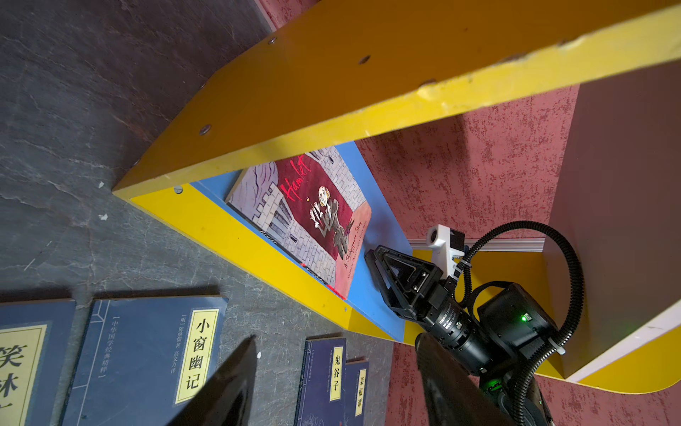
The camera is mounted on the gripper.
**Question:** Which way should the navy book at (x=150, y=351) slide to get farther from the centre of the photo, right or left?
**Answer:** left

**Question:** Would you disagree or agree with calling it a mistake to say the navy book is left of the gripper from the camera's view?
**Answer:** disagree

